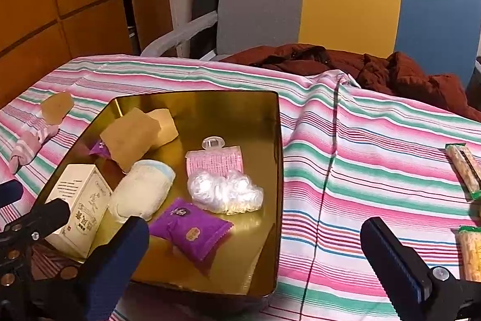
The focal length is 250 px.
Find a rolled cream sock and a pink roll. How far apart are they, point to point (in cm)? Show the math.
Rolled cream sock: at (141, 194), depth ~ 24.0 cm
Pink roll: at (216, 160), depth ~ 29.0 cm
Offset across the image ~ 7.9 cm
Depth offset = 29.0 - 24.0 = 5.0 cm
Distance = sqrt(offset across the image**2 + depth offset**2) = sqrt(7.9**2 + 5.0**2) = 9.3 cm
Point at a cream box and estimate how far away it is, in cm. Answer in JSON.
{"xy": [80, 209], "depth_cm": 21.5}
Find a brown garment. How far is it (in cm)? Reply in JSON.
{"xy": [357, 65], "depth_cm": 73.1}
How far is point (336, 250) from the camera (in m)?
0.231
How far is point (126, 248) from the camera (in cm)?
8.2
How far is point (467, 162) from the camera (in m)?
0.292
